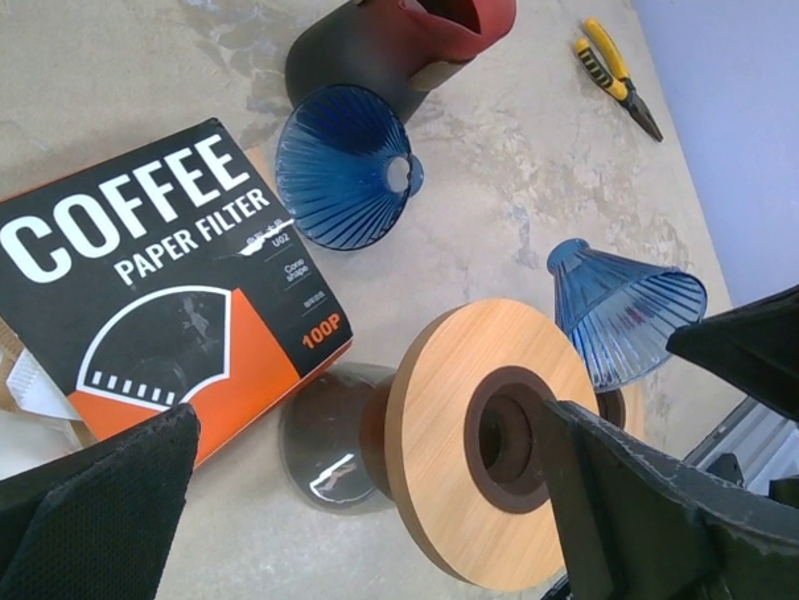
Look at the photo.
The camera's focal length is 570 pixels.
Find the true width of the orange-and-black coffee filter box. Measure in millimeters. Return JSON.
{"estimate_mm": 126}
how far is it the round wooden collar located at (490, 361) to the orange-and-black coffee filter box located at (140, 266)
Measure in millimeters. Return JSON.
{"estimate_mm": 156}
